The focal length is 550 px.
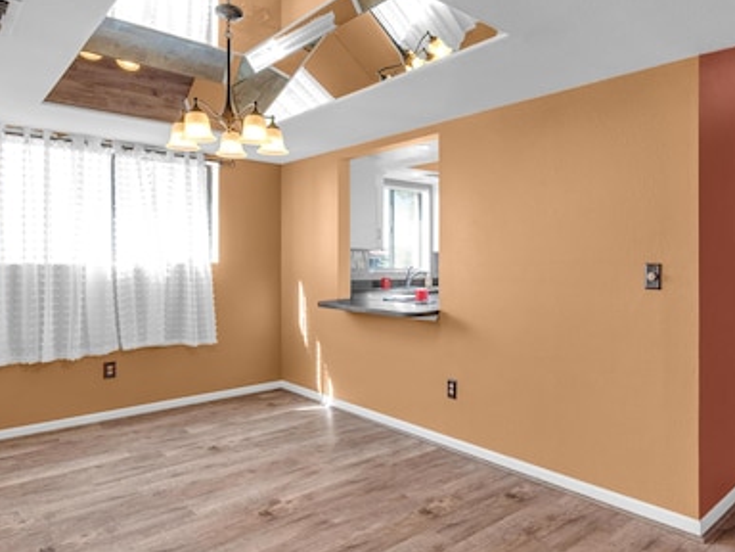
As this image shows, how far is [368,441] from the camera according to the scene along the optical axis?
3961 mm

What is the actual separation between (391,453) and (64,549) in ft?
5.92

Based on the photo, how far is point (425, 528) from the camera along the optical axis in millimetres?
2676

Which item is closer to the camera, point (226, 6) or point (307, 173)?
point (226, 6)

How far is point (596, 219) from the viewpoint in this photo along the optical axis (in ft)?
9.18

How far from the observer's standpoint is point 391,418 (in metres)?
4.26

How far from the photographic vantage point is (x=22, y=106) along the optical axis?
148 inches

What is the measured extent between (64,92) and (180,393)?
2.60 metres

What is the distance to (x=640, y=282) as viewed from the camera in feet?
8.60

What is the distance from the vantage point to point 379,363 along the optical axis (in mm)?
4367

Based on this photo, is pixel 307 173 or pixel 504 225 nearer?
pixel 504 225

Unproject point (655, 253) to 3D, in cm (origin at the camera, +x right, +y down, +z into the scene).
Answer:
(142, -11, 255)

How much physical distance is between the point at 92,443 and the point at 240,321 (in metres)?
1.59

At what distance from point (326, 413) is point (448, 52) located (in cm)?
315

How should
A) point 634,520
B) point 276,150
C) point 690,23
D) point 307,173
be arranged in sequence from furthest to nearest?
point 307,173 → point 276,150 → point 634,520 → point 690,23

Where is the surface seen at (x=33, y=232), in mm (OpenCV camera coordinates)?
(-2360, -317, 4343)

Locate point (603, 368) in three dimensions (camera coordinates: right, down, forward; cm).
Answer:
(125, 49, 279)

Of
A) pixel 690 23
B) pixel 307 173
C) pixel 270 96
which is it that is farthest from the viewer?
pixel 307 173

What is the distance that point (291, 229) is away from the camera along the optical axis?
17.9 feet

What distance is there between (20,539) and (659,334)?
10.4ft

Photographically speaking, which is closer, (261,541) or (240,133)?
(261,541)

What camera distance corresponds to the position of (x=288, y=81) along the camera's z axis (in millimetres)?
3548

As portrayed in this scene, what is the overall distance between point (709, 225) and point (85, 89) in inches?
147
